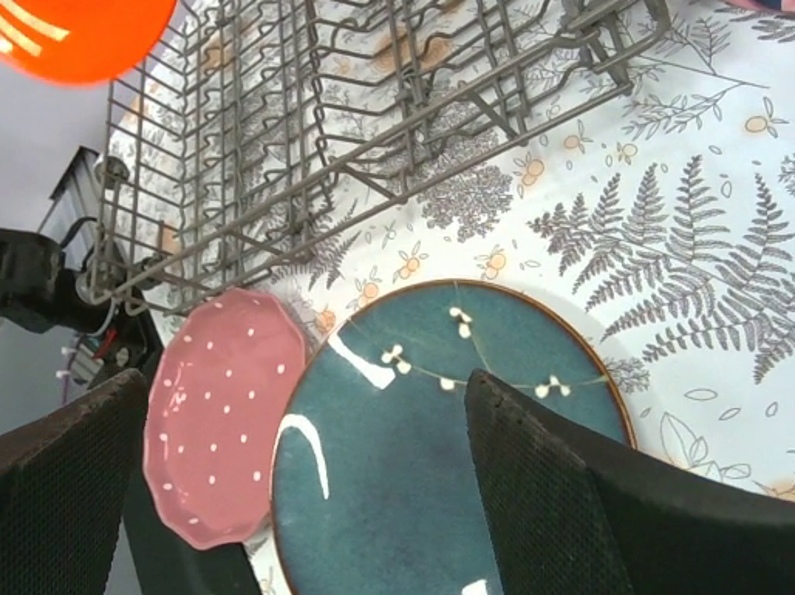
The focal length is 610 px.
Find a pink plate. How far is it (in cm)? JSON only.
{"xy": [232, 365], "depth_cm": 49.0}
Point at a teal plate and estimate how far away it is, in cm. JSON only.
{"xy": [387, 555], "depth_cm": 33.8}
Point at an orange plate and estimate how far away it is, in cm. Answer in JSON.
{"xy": [73, 2], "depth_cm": 27.7}
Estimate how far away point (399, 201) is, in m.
0.386
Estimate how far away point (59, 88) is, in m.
0.791
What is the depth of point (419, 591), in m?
0.319
